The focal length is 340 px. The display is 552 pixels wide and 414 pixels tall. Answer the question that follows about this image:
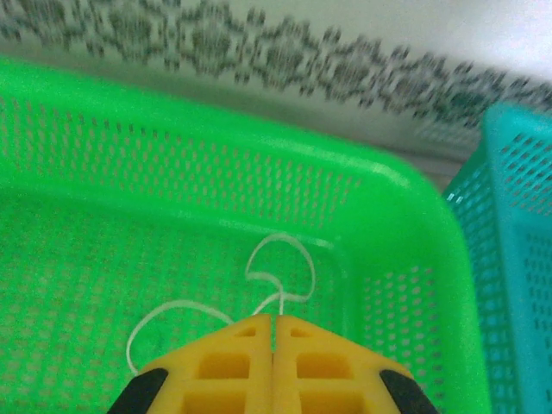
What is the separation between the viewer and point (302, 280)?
0.893 feet

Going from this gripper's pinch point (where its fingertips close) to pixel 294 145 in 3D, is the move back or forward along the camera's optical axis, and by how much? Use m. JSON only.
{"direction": "forward", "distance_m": 0.121}

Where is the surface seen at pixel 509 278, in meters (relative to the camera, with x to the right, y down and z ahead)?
(0.147, 0.042, 0.206)

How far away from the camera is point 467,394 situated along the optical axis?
18.0 centimetres

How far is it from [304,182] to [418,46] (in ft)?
0.48

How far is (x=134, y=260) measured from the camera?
0.25 metres

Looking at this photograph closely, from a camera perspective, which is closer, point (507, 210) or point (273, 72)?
point (507, 210)

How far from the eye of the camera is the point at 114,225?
255mm

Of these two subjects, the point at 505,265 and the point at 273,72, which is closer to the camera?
the point at 505,265

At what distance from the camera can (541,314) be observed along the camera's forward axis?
0.32 m

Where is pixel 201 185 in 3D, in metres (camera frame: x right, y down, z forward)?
(-0.050, -0.017, 0.245)

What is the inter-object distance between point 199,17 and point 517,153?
288 millimetres

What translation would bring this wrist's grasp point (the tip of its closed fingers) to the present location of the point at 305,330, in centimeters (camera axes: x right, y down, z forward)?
(0.8, -0.5, -1.2)

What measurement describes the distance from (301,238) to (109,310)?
15.3 centimetres

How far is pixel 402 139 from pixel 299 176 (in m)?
0.19

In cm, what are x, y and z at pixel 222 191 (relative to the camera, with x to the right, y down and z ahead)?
(-3.5, -1.3, 25.0)

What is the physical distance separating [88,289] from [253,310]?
118 mm

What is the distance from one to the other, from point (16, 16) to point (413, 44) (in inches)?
11.70

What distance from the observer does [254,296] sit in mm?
259

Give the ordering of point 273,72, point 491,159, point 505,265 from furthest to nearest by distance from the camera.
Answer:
point 273,72
point 491,159
point 505,265

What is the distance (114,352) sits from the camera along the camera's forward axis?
0.735 feet

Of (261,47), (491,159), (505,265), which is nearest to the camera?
(505,265)

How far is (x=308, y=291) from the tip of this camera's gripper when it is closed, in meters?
0.18

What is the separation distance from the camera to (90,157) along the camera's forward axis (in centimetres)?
22.6

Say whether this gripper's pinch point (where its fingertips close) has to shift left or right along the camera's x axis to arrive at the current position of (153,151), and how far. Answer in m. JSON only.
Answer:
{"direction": "left", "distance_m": 0.076}

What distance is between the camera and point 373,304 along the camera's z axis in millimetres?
256

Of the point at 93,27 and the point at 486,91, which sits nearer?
the point at 93,27
